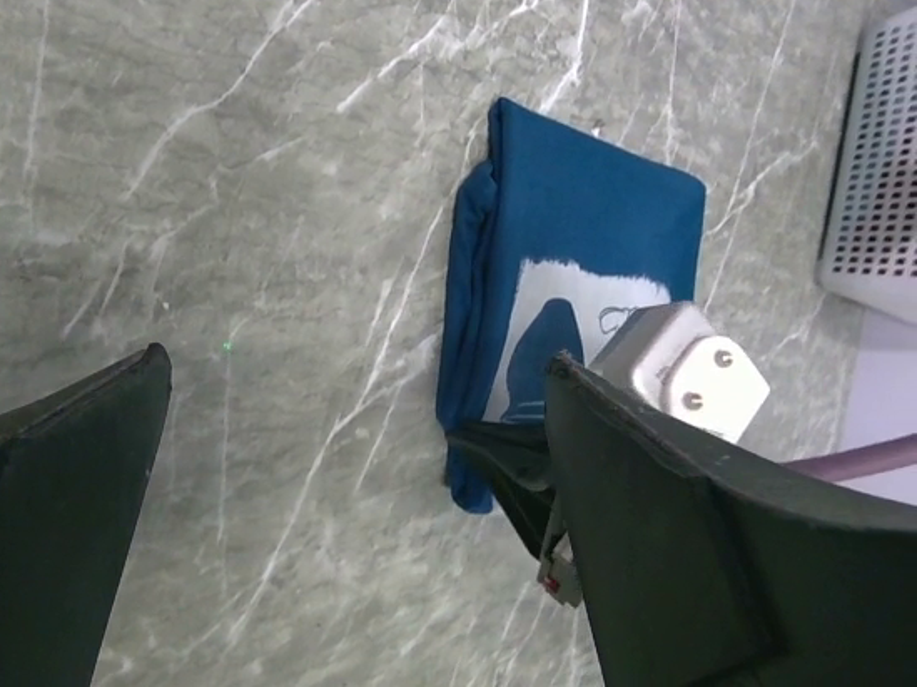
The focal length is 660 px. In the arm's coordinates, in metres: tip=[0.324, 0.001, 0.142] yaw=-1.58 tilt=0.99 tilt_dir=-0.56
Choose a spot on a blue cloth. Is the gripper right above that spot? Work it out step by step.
Blue cloth: at (577, 231)
Where the gripper would land: (152, 308)
Gap right in the image ≈ 0.244 m
Gap up in the image ≈ 0.031 m
Image right, in the arm's axes = (cos(yaw), sin(yaw)) = (cos(-1.58), sin(-1.58)) = (-0.009, -1.000)
Image up, in the arm's axes = (-sin(yaw), cos(yaw)) = (1.000, -0.009)
Move = gap right · image right + gap up · image up = 0.244 · (-0.009, -1.000) + 0.031 · (1.000, -0.009) = (0.029, -0.244) m
Target = tip + move = (0.324, 0.001) + (0.029, -0.244) = (0.353, -0.243) m
Distance to move = √(0.029² + (-0.244)²) = 0.246 m
Lined up (within 0.02 m)? 0.246 ≥ 0.02, so no
